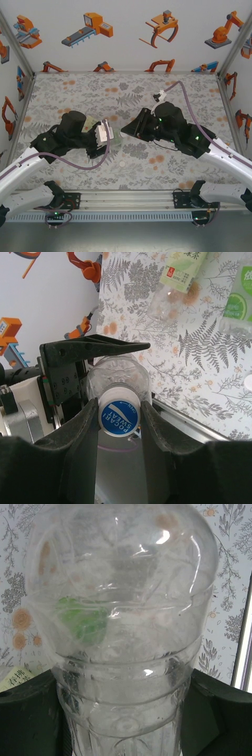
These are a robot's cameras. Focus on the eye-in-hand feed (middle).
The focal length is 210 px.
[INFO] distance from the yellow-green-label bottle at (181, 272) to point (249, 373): 21.8 centimetres
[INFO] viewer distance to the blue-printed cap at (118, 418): 13.5 centimetres
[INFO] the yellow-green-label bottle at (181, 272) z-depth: 38.2 centimetres
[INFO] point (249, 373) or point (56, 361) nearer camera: Point (56, 361)
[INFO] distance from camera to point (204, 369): 41.7 centimetres
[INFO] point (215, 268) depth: 38.1 centimetres
